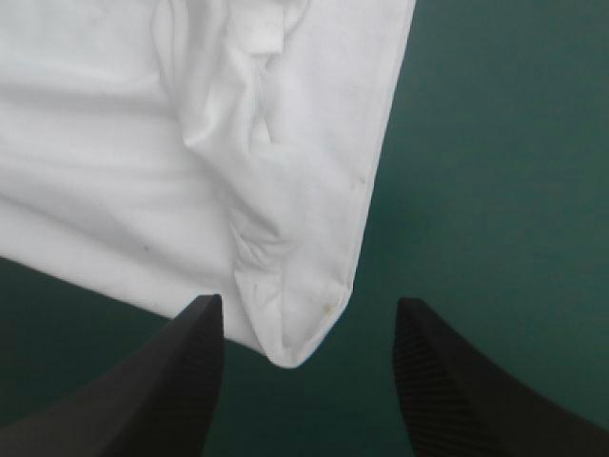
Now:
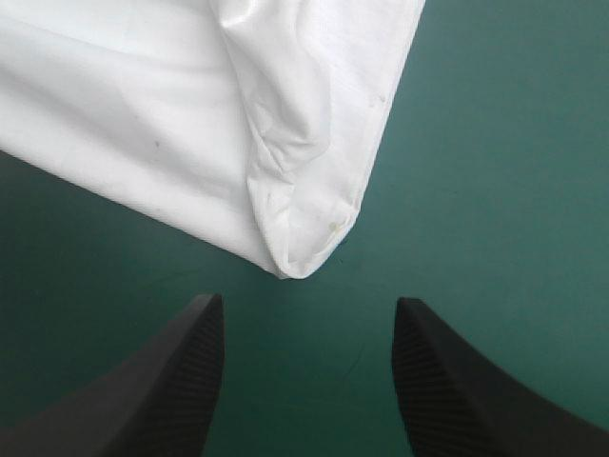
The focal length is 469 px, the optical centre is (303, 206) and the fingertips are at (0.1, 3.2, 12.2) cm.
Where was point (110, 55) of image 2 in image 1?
[96, 172]
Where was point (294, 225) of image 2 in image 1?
[288, 309]
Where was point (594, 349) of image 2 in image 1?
out of view
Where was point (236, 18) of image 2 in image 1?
[197, 136]
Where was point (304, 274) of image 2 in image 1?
[296, 364]
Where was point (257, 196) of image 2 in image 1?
[244, 289]
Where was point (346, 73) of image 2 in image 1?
[324, 159]
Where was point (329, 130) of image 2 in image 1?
[308, 219]
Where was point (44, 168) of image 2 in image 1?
[53, 275]
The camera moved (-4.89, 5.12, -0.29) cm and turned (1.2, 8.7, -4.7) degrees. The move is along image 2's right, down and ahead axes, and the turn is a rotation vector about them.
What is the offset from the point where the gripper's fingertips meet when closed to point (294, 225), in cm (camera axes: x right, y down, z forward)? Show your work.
Match in image 1: (288, 309)
Lens distortion: small
Without the rotation = (288, 309) rotated by (-1.2, -8.7, 4.7) degrees = (207, 317)
Parallax in y = 317 − 225 = 92 px
Pixels from centre = 317 − 206 = 111 px
Depth = (focal length × move down − pixels from centre × move ahead) ÷ parallax = (469 × 5.12 − 111 × (-0.29)) ÷ 92 = (2401.28 − (-32.19)) ÷ 92 = 2433.47 ÷ 92 = 26.5 cm
Right of the camera = (x − centre x) × depth ÷ focal length = (294 − 303) × 26.5 ÷ 469 = -0.5 cm
Down from the camera = (y − centre y) × depth ÷ focal length = (225 − 206) × 26.5 ÷ 469 = 1.1 cm
From the fingertips = (right, down, depth) − fingertips = (-0.5, 1.1, 26.5) − (0.1, 3.2, 12.2) = (-0.6, -2.1, 14.3) cm
If I closed now, would that point be between the fingertips? no
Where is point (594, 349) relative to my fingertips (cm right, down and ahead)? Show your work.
Match in image 1: out of view, so can't triangulate
Depth by eye ≈ 28.0 cm
Right of the camera ≈ 17.2 cm
Down from the camera ≈ 8.5 cm
From the fingertips = (right, down, depth) − fingertips = (17.2, 8.5, 28.0) − (0.1, 3.2, 12.2) = (17.1, 5.3, 15.8) cm
If I closed now, would that point be between the fingertips? no
